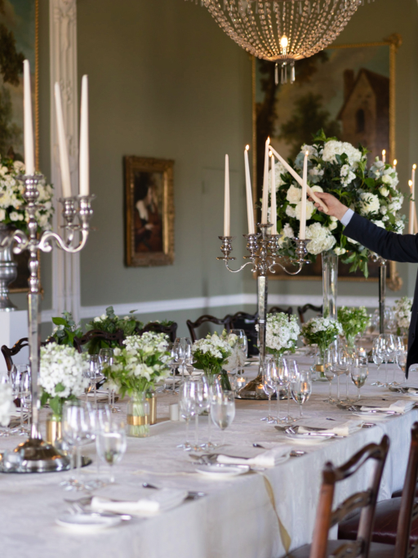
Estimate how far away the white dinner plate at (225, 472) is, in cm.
268.6
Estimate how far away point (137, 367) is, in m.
3.291
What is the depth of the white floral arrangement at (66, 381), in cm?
285.7
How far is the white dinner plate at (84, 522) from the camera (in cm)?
216.8
